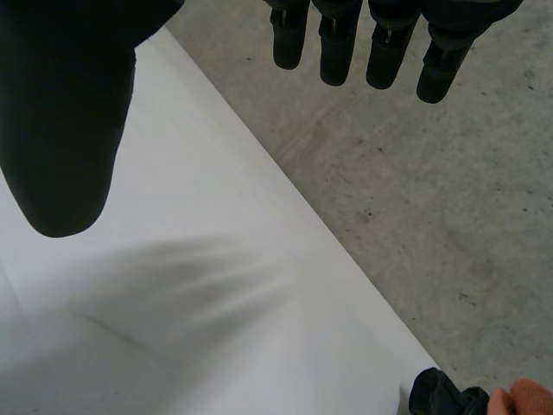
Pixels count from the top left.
Operator: How far do you reckon point (14, 378) is from point (241, 395)?
[a] 0.492 meters
[b] 0.125 meters
[c] 0.248 meters
[d] 0.063 meters
Robot: b
Operator: Estimate depth: point (486, 46).
[a] 0.281 meters
[b] 0.546 meters
Robot: b
Operator: Work out how far point (241, 395) is from the camera's viewpoint.
[a] 0.214 meters
[b] 0.147 meters
Robot: a
Operator: Checking: how far is point (166, 184) from my camera right now?
[a] 2.112 meters
[b] 0.612 meters
[c] 0.329 meters
[d] 1.137 meters
Robot: c
Operator: what depth is point (14, 378) at
[a] 0.240 meters
[b] 0.137 meters
Robot: b
Operator: Determine whether point (530, 146) is positioned farther from the camera than point (266, 156).
[a] Yes
[b] No
Robot: b
Operator: i need the depth for point (172, 187)
[a] 0.588 meters
[b] 1.811 meters
[c] 1.032 meters
[d] 0.335 meters
Robot: d
